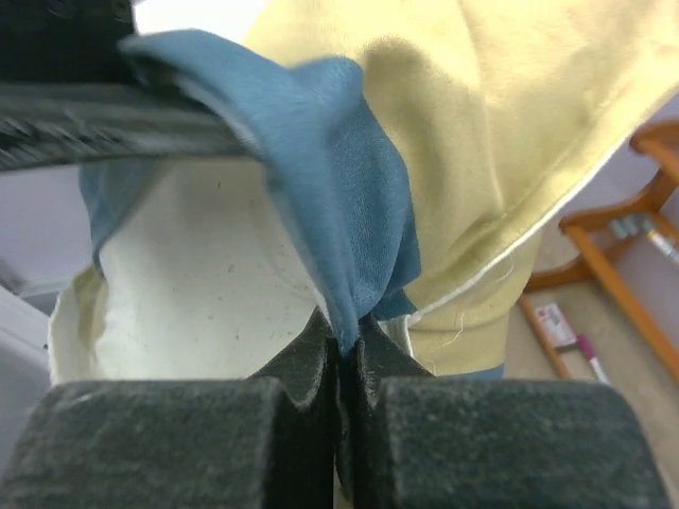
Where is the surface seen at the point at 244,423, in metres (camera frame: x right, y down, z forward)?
(-0.008, 0.013, 0.033)

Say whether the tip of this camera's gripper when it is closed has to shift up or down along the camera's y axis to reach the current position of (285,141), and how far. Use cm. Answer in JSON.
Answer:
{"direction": "up", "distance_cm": 3.9}

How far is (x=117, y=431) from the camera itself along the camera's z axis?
0.032 metres

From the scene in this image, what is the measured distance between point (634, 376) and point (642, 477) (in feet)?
2.328

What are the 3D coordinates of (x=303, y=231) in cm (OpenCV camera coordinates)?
(-0.9, -0.6, 9.1)

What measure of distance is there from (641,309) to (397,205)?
51.4 cm

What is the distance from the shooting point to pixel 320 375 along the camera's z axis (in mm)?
79

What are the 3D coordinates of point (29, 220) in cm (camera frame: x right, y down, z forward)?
(-49.7, -6.3, 64.4)

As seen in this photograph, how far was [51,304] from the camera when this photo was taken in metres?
0.720

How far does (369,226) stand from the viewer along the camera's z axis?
0.357 ft

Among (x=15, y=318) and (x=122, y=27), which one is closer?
(x=122, y=27)

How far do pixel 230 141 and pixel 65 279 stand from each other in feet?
2.707

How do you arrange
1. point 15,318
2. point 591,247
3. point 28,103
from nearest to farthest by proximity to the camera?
point 28,103 < point 15,318 < point 591,247

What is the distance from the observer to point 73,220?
66.3 cm

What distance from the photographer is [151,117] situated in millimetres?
80

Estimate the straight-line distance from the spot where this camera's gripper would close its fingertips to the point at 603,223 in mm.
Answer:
573

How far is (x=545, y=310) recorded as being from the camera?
25.63 inches

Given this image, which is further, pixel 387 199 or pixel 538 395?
pixel 387 199

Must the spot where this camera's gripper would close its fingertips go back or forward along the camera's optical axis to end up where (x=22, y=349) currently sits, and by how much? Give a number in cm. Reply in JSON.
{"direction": "forward", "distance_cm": 25.8}

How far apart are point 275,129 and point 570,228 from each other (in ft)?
1.945

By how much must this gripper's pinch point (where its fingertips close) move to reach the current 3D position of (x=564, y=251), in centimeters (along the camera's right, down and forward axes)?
(39.8, -3.1, 60.2)

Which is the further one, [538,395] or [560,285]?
[560,285]

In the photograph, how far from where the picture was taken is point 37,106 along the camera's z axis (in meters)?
0.077

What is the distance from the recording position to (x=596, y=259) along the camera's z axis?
540 mm

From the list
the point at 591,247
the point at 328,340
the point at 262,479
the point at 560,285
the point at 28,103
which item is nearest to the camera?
the point at 262,479

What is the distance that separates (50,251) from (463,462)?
84.4 cm

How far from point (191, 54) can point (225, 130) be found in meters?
0.018
